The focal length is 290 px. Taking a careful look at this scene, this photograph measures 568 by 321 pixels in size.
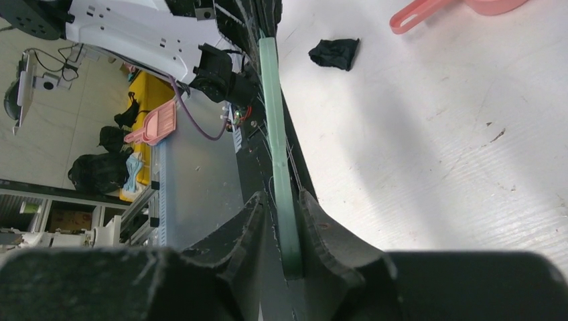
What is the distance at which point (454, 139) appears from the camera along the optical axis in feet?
1.055

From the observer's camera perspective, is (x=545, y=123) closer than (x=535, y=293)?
No

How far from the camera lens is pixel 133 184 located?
2.396 metres

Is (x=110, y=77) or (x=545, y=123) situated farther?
(x=110, y=77)

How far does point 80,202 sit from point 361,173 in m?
2.558

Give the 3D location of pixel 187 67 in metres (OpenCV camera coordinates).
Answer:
(-0.171, -0.168, 0.507)

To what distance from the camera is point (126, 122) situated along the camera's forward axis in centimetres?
281.6

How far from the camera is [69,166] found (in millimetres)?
2353

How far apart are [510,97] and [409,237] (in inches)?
7.10

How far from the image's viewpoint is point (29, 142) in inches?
87.45

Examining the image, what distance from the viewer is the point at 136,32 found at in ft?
1.515

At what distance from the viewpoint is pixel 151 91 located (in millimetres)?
2876

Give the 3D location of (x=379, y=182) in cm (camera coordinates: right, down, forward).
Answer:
(12.3, 2.5, 37.3)

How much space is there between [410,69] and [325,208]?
22.3 centimetres

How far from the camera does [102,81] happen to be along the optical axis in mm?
2939

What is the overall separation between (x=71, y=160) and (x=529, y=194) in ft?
9.542

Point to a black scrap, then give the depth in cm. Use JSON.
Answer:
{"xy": [333, 54], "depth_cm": 47.1}

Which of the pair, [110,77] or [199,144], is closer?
[199,144]
